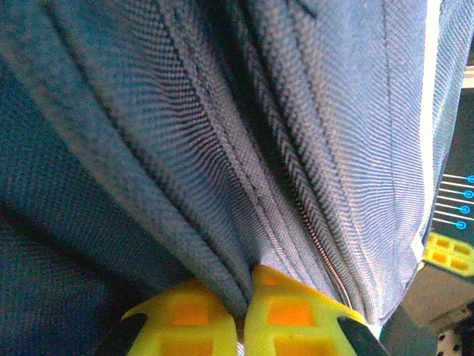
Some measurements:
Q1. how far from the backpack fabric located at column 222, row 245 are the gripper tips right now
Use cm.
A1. 3.0 cm away.

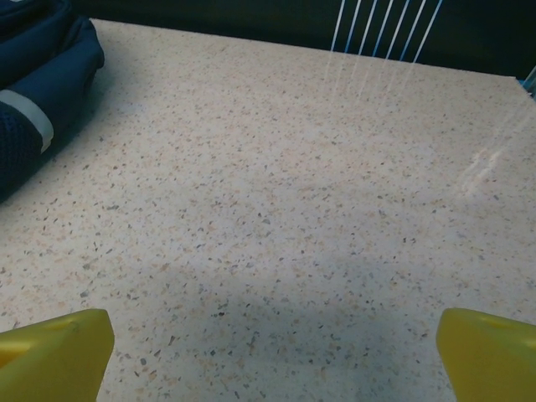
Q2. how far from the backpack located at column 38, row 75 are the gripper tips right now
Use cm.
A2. 22.2 cm away.

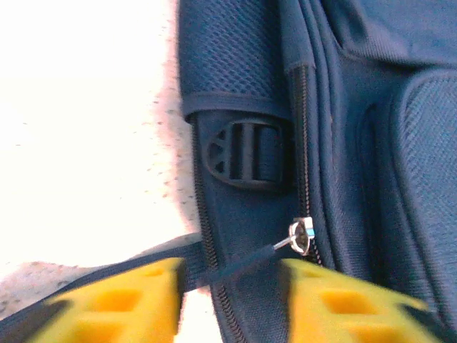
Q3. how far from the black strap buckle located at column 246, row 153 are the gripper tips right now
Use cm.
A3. 5.8 cm away.

